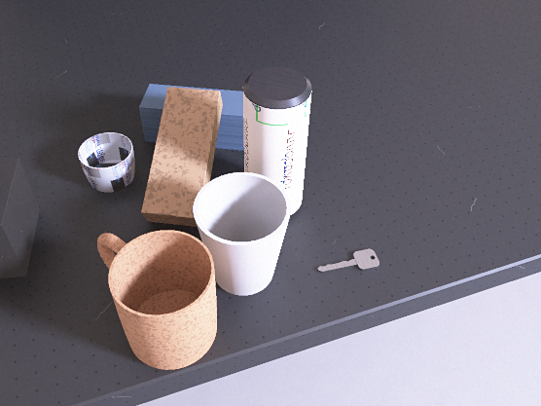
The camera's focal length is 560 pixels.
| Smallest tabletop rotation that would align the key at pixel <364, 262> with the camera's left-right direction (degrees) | 15 |
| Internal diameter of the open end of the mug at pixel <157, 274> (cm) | 6.7 |
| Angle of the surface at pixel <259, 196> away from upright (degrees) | 8 |
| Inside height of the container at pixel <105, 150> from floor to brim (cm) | 3.2 |
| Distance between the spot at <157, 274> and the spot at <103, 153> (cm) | 17.2 |
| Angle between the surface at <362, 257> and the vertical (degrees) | 90 |
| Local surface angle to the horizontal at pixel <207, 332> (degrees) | 88 |
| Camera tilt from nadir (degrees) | 42 |
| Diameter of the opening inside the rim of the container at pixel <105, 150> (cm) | 4.8 |
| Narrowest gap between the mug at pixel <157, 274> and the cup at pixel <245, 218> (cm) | 0.5 |
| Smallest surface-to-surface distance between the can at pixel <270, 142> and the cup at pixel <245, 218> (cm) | 2.0 |
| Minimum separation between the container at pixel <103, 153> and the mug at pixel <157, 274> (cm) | 9.2 |
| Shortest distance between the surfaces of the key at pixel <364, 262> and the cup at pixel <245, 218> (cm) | 3.6 |
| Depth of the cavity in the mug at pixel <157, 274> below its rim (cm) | 7.1 |
